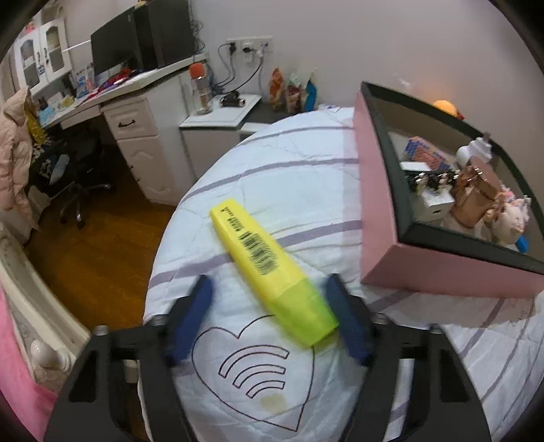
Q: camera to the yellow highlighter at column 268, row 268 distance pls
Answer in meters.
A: 0.107 m.
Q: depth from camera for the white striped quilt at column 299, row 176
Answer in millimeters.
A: 167 mm.
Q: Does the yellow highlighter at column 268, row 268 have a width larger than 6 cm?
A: No.
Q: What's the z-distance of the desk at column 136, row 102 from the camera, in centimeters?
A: 59.7 cm.
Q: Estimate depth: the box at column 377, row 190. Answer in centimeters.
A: 11.7 cm.
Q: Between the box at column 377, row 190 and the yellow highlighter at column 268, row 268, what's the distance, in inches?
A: 3.2 in.
